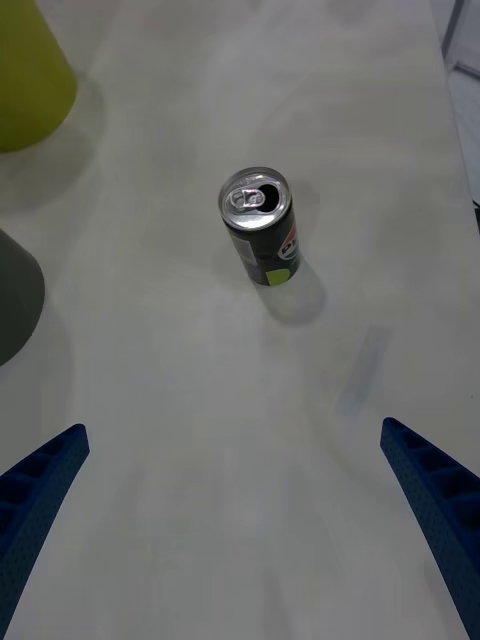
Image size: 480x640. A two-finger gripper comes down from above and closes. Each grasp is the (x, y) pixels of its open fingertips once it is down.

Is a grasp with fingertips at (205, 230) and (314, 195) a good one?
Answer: Yes

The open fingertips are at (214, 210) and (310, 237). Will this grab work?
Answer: Yes

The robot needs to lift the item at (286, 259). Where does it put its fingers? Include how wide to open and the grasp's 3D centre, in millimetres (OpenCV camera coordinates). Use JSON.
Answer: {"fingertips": [[215, 235], [306, 204]], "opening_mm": 73, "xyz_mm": [17, -78, 299]}

